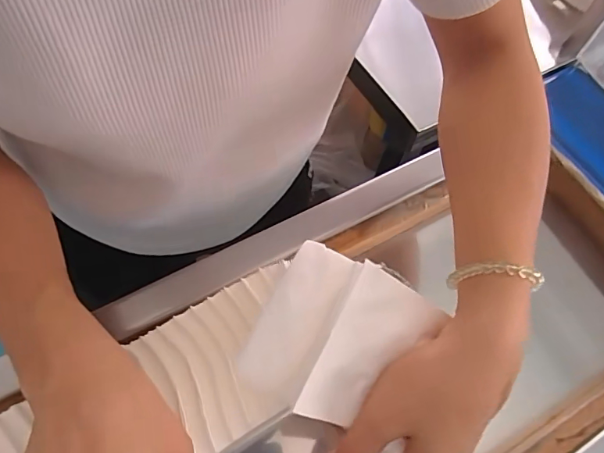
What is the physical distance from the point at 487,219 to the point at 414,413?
13.1 cm

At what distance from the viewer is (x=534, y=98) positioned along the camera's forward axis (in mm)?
314

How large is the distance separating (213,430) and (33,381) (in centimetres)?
11.1

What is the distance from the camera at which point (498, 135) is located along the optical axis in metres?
0.302

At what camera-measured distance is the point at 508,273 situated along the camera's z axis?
25.7cm

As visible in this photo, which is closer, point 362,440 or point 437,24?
point 362,440

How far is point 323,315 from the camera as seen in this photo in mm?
274

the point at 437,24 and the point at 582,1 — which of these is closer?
the point at 437,24

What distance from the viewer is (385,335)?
26.9 centimetres

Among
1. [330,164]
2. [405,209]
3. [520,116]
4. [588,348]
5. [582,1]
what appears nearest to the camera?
[520,116]

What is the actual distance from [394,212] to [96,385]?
1.020 feet

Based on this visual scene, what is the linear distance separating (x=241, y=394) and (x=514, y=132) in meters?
0.252

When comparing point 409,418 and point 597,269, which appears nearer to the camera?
point 409,418

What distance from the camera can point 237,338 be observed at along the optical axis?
322 millimetres

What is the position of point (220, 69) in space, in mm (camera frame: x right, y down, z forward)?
(-50, -97, 281)

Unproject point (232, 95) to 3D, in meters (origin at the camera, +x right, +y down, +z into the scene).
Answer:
(-0.045, -0.085, 0.294)

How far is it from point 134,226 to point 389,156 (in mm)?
439

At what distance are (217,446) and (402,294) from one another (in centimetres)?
15.0

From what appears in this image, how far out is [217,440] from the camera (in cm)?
28.9

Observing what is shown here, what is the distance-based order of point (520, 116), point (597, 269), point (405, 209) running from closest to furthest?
point (520, 116) < point (405, 209) < point (597, 269)

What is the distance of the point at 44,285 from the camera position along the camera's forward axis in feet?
0.873

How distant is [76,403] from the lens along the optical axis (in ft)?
0.750

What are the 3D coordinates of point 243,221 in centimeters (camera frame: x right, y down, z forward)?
(-6.6, -0.6, 51.0)
